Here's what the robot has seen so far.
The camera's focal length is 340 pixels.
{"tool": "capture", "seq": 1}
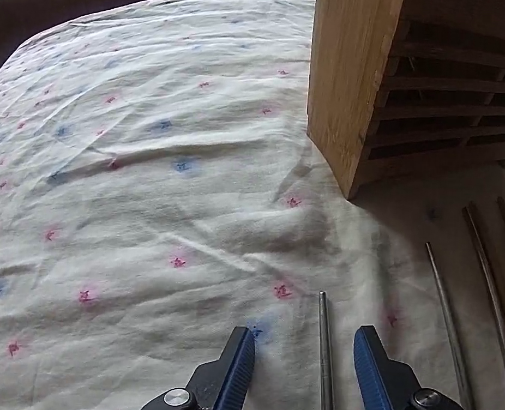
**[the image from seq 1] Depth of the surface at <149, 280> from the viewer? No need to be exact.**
137 mm.

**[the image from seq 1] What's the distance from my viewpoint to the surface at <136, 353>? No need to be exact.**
118 mm.

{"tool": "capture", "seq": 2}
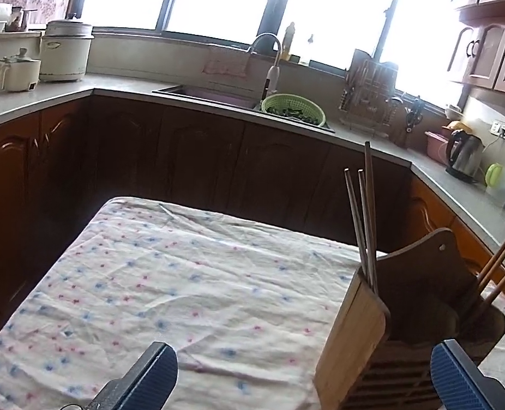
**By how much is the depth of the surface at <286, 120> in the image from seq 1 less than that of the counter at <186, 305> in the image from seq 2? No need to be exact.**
163 mm.

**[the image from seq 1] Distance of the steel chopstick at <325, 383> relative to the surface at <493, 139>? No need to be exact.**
170 mm.

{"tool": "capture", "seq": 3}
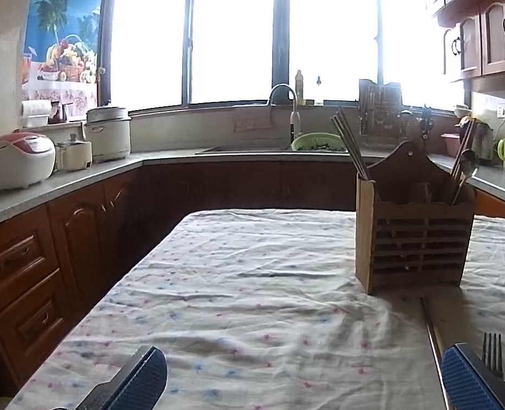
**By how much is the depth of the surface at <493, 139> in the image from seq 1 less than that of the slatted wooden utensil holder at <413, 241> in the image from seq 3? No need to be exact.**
205 mm.

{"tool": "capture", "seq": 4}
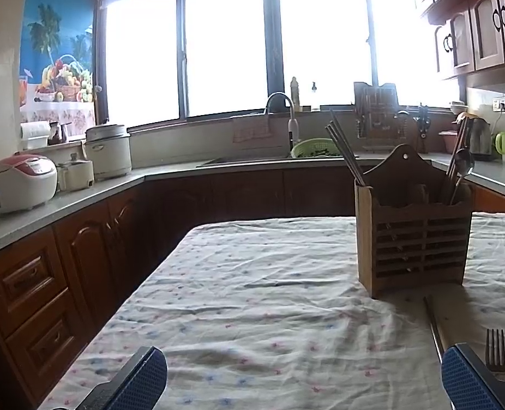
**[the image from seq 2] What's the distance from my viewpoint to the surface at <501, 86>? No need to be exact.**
1105 mm.

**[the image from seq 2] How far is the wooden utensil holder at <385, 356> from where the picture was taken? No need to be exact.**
214 mm.

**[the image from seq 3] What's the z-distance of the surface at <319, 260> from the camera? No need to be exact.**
483 mm.

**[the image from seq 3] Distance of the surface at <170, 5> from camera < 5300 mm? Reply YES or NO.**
YES.

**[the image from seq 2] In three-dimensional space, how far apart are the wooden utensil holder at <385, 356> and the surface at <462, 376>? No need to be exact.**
157 mm.

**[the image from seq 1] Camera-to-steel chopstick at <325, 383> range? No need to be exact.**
110 mm.

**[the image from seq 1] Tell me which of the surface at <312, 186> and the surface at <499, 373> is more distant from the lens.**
The surface at <312, 186>.

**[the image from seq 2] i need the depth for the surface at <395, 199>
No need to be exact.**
1367 mm.

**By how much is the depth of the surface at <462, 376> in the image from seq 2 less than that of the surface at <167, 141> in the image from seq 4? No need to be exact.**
2158 mm.

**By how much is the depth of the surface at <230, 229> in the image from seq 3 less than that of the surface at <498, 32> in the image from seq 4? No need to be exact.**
381 mm.

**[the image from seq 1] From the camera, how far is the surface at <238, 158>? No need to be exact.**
182 mm.

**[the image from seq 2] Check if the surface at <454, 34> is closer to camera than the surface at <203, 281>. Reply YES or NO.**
NO.

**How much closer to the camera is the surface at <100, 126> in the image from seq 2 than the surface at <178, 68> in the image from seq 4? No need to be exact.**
901 mm.

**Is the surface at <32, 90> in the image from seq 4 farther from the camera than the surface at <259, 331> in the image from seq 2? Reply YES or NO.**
YES.

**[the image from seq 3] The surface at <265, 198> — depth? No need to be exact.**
1602 mm.

